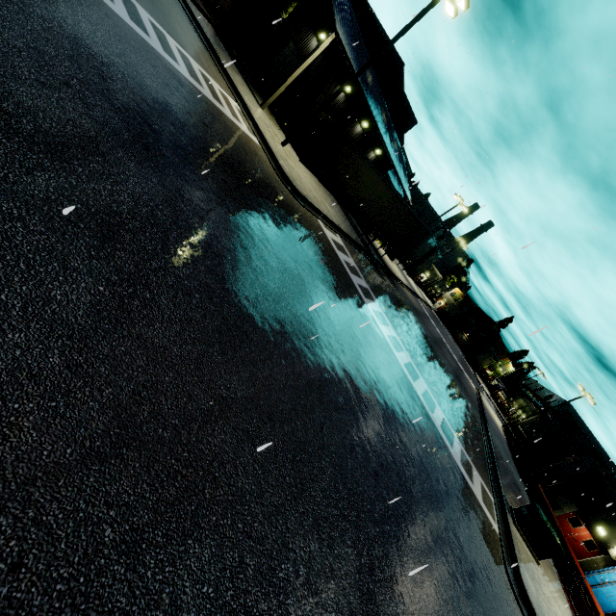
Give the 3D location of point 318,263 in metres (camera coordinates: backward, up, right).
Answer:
(-10.77, 1.56, 0.35)

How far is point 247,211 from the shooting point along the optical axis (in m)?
7.93

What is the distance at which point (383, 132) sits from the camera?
2516 centimetres

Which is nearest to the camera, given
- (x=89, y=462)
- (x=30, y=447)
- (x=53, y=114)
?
(x=30, y=447)

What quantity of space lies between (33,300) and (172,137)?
215 inches

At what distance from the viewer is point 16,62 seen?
4.02 m

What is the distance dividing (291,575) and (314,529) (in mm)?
661

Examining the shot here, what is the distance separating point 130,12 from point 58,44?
5904 millimetres

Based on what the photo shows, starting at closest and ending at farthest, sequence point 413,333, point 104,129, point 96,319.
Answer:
1. point 96,319
2. point 104,129
3. point 413,333

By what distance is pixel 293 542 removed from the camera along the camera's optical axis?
3459 mm

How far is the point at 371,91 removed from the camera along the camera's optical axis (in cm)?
2258

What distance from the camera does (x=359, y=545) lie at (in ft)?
14.3

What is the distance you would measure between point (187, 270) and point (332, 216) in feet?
47.9

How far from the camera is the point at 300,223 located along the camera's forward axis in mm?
11828

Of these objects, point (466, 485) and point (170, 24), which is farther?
point (170, 24)

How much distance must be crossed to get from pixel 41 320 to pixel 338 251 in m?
13.2

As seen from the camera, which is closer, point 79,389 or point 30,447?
point 30,447

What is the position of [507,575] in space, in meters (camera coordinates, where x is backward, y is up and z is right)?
(-9.04, -7.84, 5.86)

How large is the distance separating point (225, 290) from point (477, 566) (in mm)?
9011

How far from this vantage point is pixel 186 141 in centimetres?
714

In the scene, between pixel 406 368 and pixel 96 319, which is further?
pixel 406 368

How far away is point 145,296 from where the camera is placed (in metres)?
3.65

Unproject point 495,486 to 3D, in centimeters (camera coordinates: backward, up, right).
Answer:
(-1470, -852, 893)
